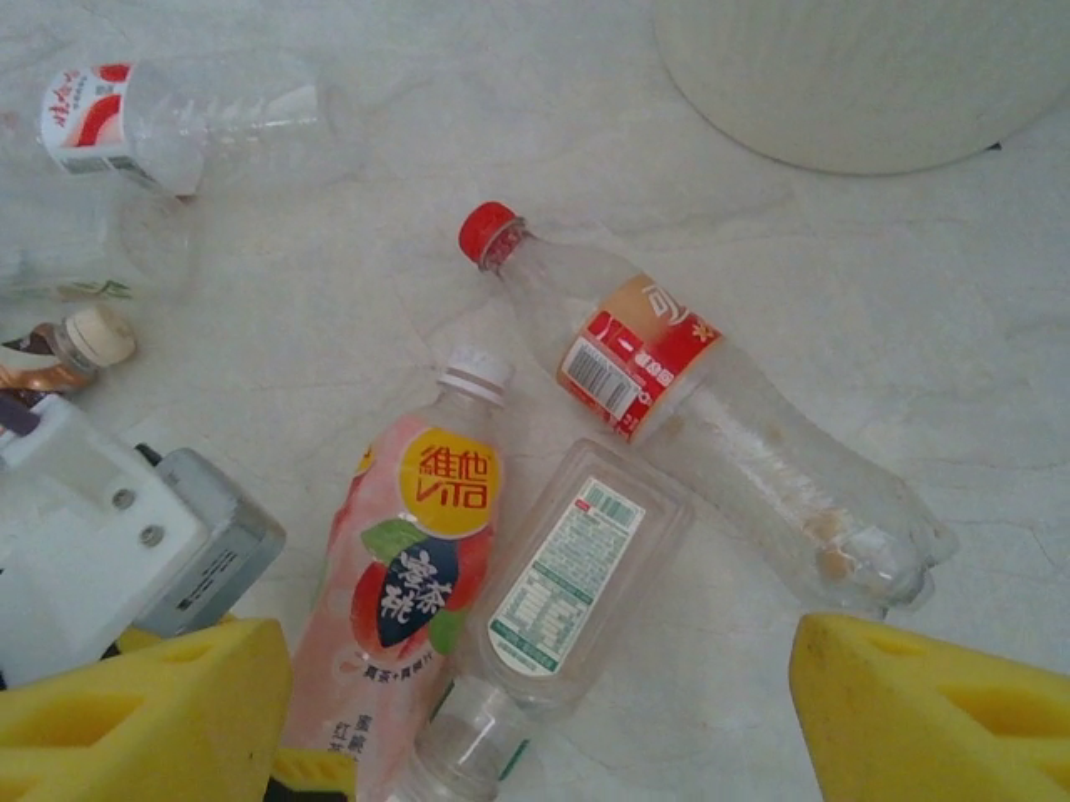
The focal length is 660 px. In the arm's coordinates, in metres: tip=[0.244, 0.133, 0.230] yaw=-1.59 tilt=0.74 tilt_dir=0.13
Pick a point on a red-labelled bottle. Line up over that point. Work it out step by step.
Red-labelled bottle: pixel (644, 376)
Spot straight below the gripper: (594, 608)
Gap right in the picture ≈ 0.022 m
Gap up in the picture ≈ 0.087 m
Picture right, in the arm's axes = (cos(yaw), sin(yaw)) = (cos(-1.59), sin(-1.59)) = (-0.019, -1.000)
Picture up, in the arm's axes = (-sin(yaw), cos(yaw)) = (1.000, -0.019)
Move = gap right × picture right + gap up × picture up = 0.022 × (-0.019, -1.000) + 0.087 × (1.000, -0.019) = (0.087, -0.024) m
Goal = tip + move = (0.244, 0.133) + (0.087, -0.024) = (0.331, 0.109) m
Distance to move = √(0.087² + (-0.024)²) = 0.090 m
Already lined up (within 0.02 m)? 0.090 ≥ 0.02, so no
